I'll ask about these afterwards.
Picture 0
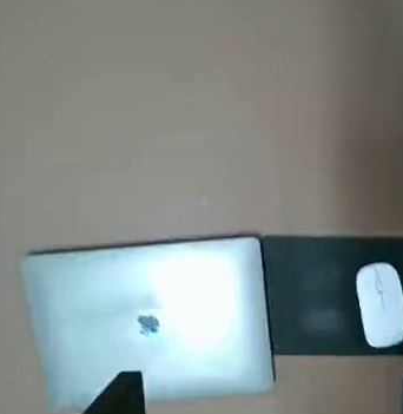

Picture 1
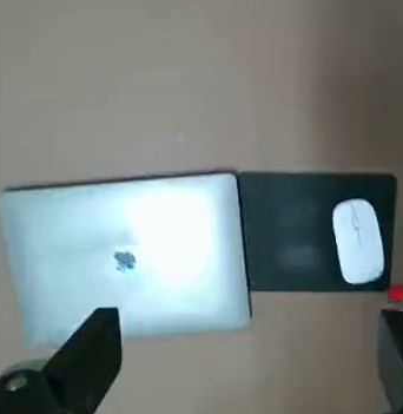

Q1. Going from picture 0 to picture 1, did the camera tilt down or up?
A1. down

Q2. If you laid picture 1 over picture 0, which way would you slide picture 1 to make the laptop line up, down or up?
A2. down

